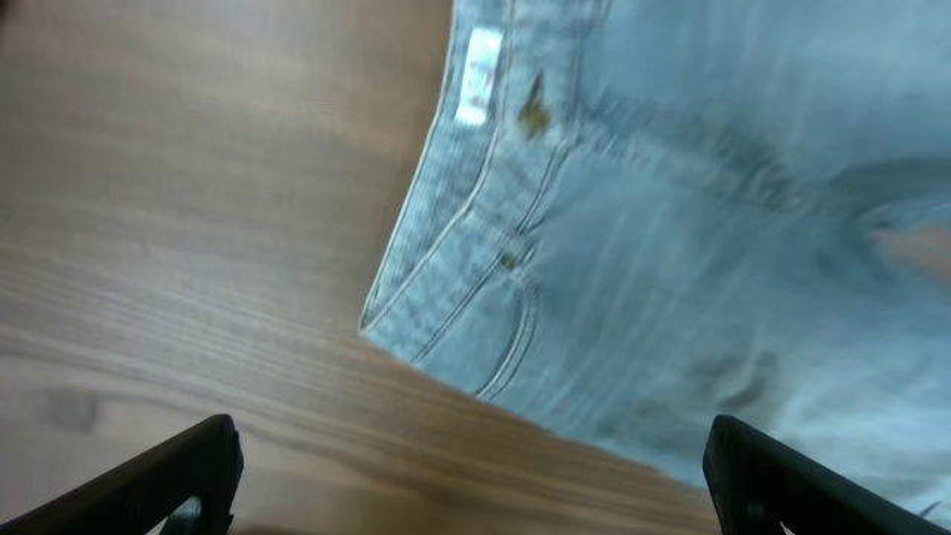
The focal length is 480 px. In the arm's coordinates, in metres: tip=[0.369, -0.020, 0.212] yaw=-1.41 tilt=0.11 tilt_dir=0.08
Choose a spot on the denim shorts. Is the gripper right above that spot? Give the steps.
Denim shorts: pixel (639, 283)
Going straight down, the gripper lands at: (472, 199)
Offset right in the image ≈ 0.115 m
Offset up in the image ≈ -0.058 m
Image right, in the arm's axes = (cos(yaw), sin(yaw)) = (cos(-1.41), sin(-1.41)) = (0.160, -0.987)
Image up, in the arm's axes = (-sin(yaw), cos(yaw)) = (0.987, 0.160)
Move = offset right × image right + offset up × image up = 0.115 × (0.160, -0.987) + (-0.058) × (0.987, 0.160) = (-0.039, -0.123) m
Target = tip + move = (0.369, -0.020) + (-0.039, -0.123) = (0.330, -0.143) m
Distance to move = √((-0.039)² + (-0.123)²) = 0.129 m
Lined up (within 0.02 m)? 0.129 ≥ 0.02, so no
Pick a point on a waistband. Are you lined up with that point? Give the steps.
Waistband: pixel (486, 162)
Going straight down, the gripper lands at: (472, 199)
Offset right in the image ≈ 0.009 m
Offset up in the image ≈ 0.023 m
Image right, in the arm's axes = (cos(yaw), sin(yaw)) = (cos(-1.41), sin(-1.41)) = (0.160, -0.987)
Image up, in the arm's axes = (-sin(yaw), cos(yaw)) = (0.987, 0.160)
Move = offset right × image right + offset up × image up = 0.009 × (0.160, -0.987) + 0.023 × (0.987, 0.160) = (0.024, -0.005) m
Target = tip + move = (0.369, -0.020) + (0.024, -0.005) = (0.393, -0.025) m
Distance to move = √(0.024² + (-0.005)²) = 0.025 m
Lined up (within 0.02 m)? 0.025 ≥ 0.02, so no
